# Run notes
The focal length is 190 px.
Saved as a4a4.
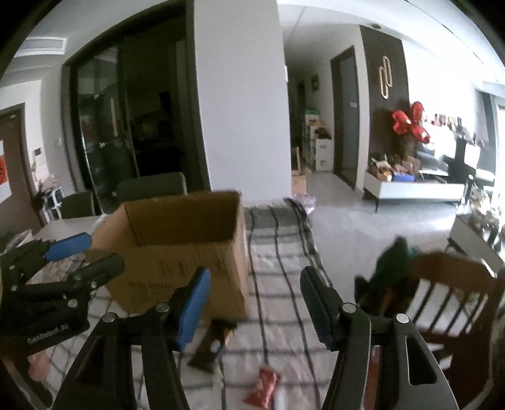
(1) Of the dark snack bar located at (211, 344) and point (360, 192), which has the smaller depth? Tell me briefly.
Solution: Should be the dark snack bar located at (211, 344).
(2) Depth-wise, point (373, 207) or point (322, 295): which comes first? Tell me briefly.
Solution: I'd say point (322, 295).
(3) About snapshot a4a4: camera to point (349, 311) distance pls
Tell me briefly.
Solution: It's about 73 millimeters away.
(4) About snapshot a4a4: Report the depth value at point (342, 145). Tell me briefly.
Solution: Point (342, 145) sits about 2904 millimeters away.
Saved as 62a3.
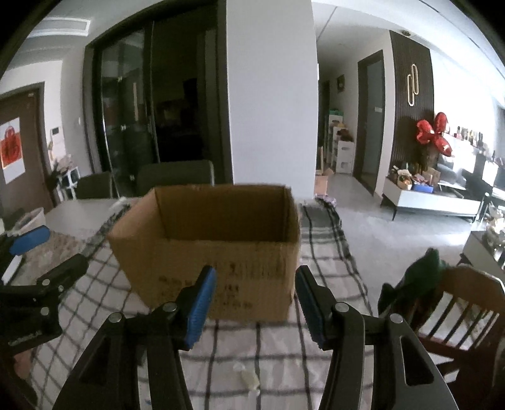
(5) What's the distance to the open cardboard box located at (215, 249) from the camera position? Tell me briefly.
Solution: 176 millimeters, roughly.
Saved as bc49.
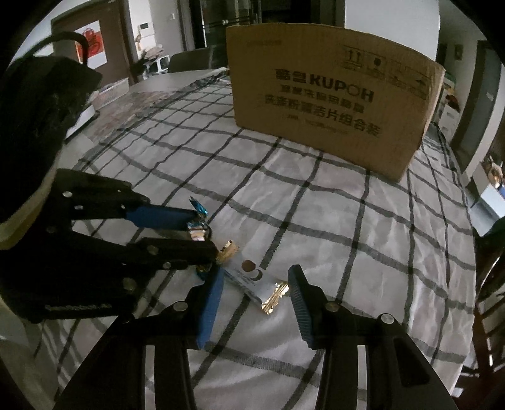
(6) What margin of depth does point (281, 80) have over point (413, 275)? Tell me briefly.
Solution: Point (281, 80) is farther by 51 millimeters.
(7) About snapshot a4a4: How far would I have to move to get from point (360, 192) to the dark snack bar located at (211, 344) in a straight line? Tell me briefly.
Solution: I'd say 2568 millimeters.
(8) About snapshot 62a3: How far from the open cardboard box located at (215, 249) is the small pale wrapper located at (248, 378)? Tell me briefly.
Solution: The distance is about 168 millimeters.
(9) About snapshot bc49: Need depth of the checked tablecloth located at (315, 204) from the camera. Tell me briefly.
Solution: It's 168 millimeters away.
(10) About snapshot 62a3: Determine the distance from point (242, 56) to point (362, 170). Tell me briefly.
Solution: About 2726 millimeters apart.
